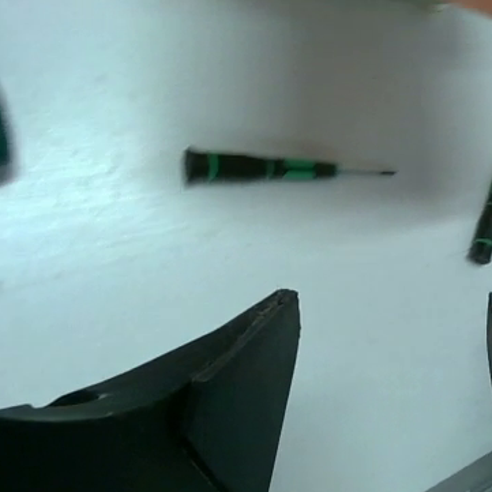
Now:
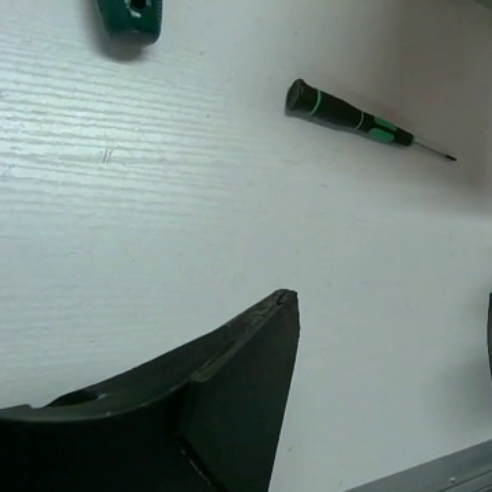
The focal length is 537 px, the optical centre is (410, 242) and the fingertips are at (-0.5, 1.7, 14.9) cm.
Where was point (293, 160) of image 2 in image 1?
[206, 231]
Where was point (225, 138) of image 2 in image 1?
[123, 231]
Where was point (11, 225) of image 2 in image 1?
out of view
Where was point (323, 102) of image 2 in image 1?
[222, 164]
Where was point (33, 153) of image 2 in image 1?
out of view
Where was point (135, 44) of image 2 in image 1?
out of view
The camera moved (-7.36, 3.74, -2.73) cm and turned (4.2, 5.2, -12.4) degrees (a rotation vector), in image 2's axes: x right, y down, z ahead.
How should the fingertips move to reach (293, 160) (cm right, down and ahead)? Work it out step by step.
Match in image 1: (206, 231)
Lens distortion: small
Without the rotation = (206, 231) rotated by (-4.2, -5.2, 12.4) degrees = (152, 220)
Shift in x = 152 - 293 = -141 px
Pixels from centre = 152 - 410 = -258 px
Depth = (focal length * move right - pixels from centre * move ahead) / shift = (537 * (-7.36) - (-258) * (-2.73)) / (-141) = (-3952.32 - 704.34) / (-141) = -4656.66 / (-141) = 33.0 cm
Right of the camera = (x - centre x) * depth / focal length = (293 - 410) * 33.0 / 537 = -7.2 cm
Down from the camera = (y - centre y) * depth / focal length = (160 - 242) * 33.0 / 537 = -5.0 cm
Offset = (right, down, depth) - fingertips = (-7.2, -5.0, 33.0) - (-0.5, 1.7, 14.9) = (-6.7, -6.7, 18.1) cm
Would closing now pinch that exact spot? no
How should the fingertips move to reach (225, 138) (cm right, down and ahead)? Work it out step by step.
Match in image 1: (123, 231)
Lens distortion: small
Without the rotation = (123, 231) rotated by (-4.2, -5.2, 12.4) degrees = (64, 201)
Shift in x = 64 - 225 = -161 px
Pixels from centre = 64 - 410 = -346 px
Depth = (focal length * move right - pixels from centre * move ahead) / shift = (537 * (-7.36) - (-346) * (-2.73)) / (-161) = (-3952.32 - 944.58) / (-161) = -4896.9 / (-161) = 30.4 cm
Right of the camera = (x - centre x) * depth / focal length = (225 - 410) * 30.4 / 537 = -10.5 cm
Down from the camera = (y - centre y) * depth / focal length = (138 - 242) * 30.4 / 537 = -5.9 cm
Offset = (right, down, depth) - fingertips = (-10.5, -5.9, 30.4) - (-0.5, 1.7, 14.9) = (-10.0, -7.6, 15.5) cm
Would closing now pinch that exact spot? no
